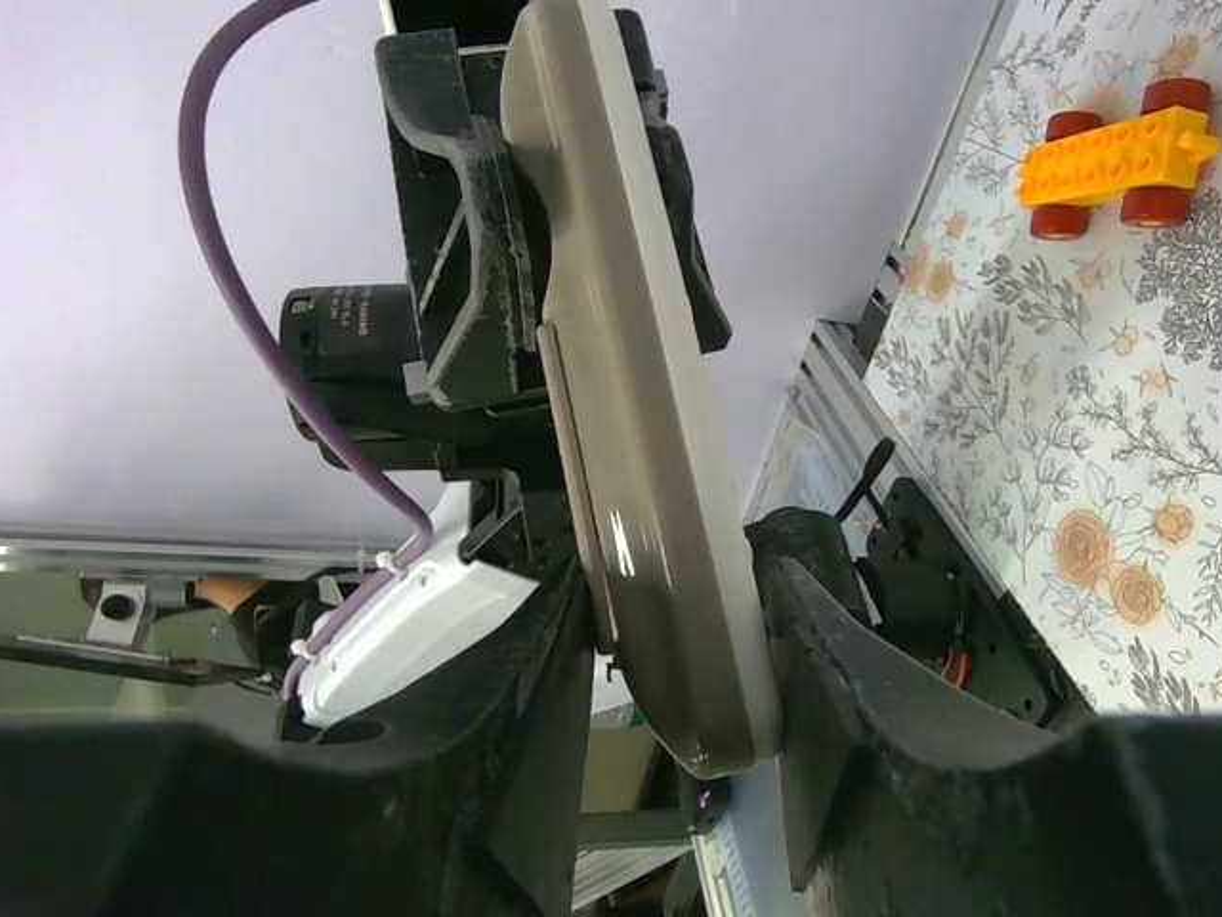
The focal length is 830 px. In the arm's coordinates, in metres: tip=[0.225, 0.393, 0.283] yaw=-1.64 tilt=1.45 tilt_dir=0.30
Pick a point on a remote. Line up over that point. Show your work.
Remote: at (636, 440)
Where the gripper would land: right of the image
Offset right in the image ≈ 0.027 m (measured in the arm's xy plane; from this camera angle, the point appears left of the landing spot)
Offset up in the image ≈ 0.013 m
Image right, in the arm's axes = (cos(yaw), sin(yaw)) = (cos(-1.64), sin(-1.64)) = (-0.069, -0.998)
Image up, in the arm's axes = (-sin(yaw), cos(yaw)) = (0.998, -0.069)
Move = offset right · image right + offset up · image up = 0.027 · (-0.069, -0.998) + 0.013 · (0.998, -0.069) = (0.011, -0.028) m
Target = tip + move = (0.225, 0.393) + (0.011, -0.028) = (0.236, 0.365) m
Length of the move = √(0.011² + (-0.028)²) = 0.030 m
Lined up before moving (within 0.02 m)? 0.030 ≥ 0.02, so no
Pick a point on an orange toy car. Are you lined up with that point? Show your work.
Orange toy car: at (1123, 163)
Where the gripper would land: right of the image
Offset right in the image ≈ -0.099 m
Offset up in the image ≈ 0.219 m
Image right, in the arm's axes = (cos(yaw), sin(yaw)) = (cos(-1.64), sin(-1.64)) = (-0.069, -0.998)
Image up, in the arm's axes = (-sin(yaw), cos(yaw)) = (0.998, -0.069)
Move = offset right · image right + offset up · image up = -0.099 · (-0.069, -0.998) + 0.219 · (0.998, -0.069) = (0.225, 0.084) m
Target = tip + move = (0.225, 0.393) + (0.225, 0.084) = (0.450, 0.477) m
Length of the move = √(0.225² + 0.084²) = 0.240 m
Lined up (within 0.02 m)? 0.240 ≥ 0.02, so no
